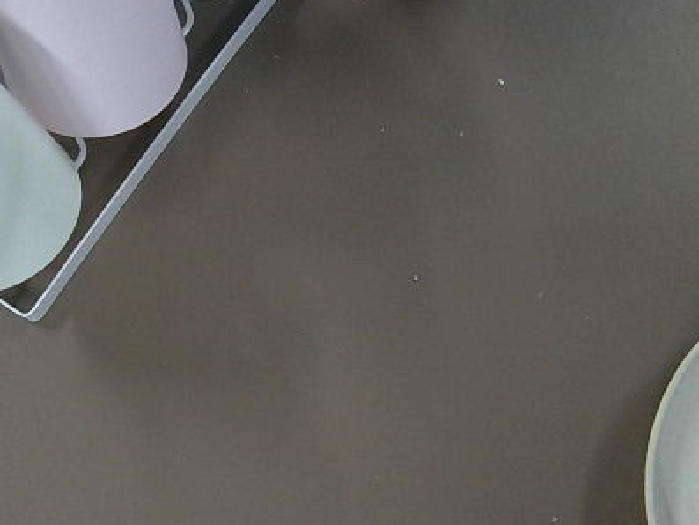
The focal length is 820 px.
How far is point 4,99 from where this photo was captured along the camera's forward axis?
10.80 inches

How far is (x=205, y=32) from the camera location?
427 millimetres

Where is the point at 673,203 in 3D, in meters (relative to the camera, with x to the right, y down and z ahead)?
(0.157, -0.028, 0.420)

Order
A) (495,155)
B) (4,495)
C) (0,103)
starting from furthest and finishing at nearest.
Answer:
1. (495,155)
2. (4,495)
3. (0,103)

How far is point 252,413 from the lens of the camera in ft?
1.26

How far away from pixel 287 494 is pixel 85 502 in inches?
3.77

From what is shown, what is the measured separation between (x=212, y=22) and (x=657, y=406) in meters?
0.29

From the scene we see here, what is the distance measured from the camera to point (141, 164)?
40.3 cm

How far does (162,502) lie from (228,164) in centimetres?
16.9

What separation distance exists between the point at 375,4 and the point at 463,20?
0.05 metres

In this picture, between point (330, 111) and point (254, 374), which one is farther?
point (330, 111)

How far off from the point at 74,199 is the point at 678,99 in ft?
0.98

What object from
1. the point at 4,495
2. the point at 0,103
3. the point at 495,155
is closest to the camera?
the point at 0,103

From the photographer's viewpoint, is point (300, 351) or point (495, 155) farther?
point (495, 155)

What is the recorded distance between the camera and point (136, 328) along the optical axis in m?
0.39

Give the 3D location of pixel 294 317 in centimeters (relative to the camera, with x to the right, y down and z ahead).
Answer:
(-2.6, 2.7, 39.6)

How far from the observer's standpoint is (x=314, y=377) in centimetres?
38.9

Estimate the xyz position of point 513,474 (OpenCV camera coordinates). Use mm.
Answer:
(76, 99, 383)

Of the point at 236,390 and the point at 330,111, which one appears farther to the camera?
the point at 330,111

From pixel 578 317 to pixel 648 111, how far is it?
11.2 centimetres

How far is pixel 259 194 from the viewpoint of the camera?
1.346ft

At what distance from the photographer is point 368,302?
0.40 m

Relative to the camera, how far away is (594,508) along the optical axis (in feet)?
1.25
